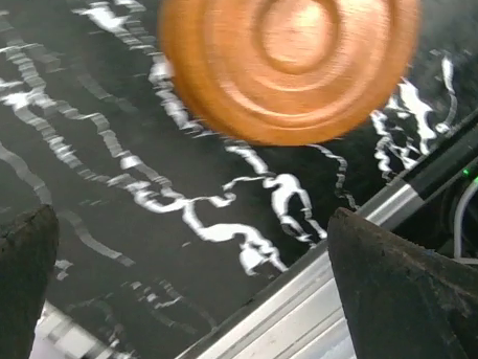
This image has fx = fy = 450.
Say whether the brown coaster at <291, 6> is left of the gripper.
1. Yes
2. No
2
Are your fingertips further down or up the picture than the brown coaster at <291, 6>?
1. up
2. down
2
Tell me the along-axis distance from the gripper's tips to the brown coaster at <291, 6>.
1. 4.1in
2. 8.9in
1
